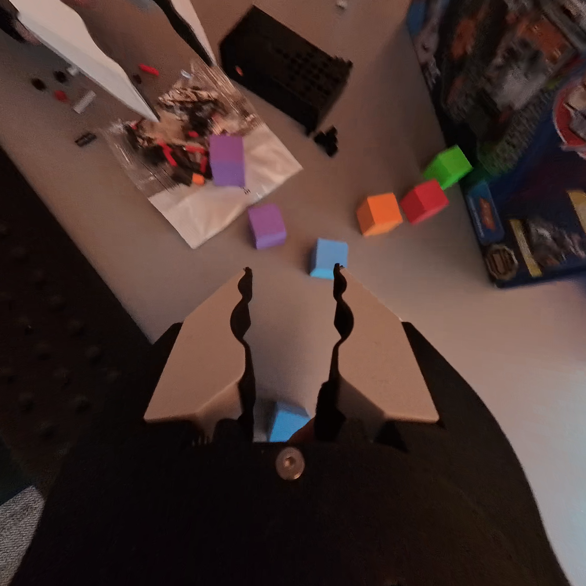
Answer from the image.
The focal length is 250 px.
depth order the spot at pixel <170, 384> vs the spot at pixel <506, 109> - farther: the spot at pixel <506, 109>
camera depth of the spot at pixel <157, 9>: 23.7 centimeters
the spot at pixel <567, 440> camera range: 22.1 centimeters
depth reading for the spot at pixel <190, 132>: 21.5 centimeters
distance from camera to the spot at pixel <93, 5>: 22.9 centimeters
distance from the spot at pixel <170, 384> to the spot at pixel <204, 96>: 25.5 centimeters
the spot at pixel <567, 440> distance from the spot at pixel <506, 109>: 28.8 centimeters
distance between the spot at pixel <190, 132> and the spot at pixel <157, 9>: 14.1 centimeters
